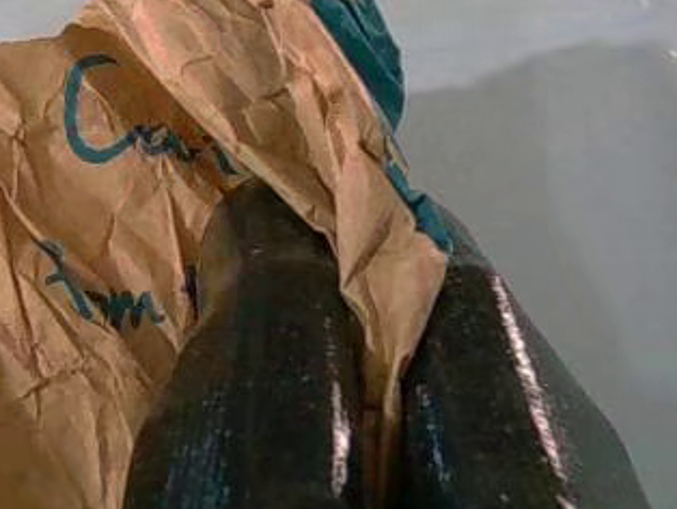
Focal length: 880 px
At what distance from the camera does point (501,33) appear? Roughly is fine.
It's 0.22 m away.

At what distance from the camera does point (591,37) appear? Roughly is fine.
It's 0.22 m away.

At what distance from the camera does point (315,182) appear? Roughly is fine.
It's 0.08 m away.

